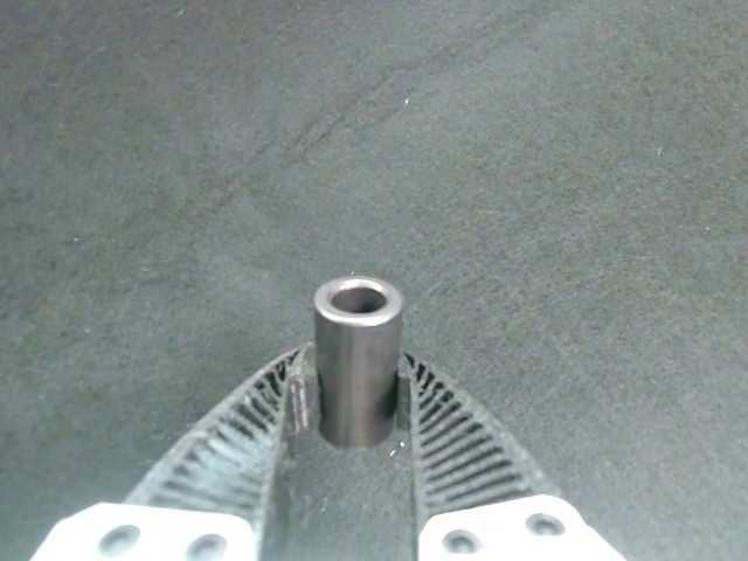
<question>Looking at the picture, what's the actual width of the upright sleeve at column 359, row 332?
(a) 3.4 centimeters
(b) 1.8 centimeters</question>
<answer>b</answer>
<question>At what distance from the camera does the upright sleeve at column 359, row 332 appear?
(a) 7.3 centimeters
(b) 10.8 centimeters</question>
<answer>b</answer>
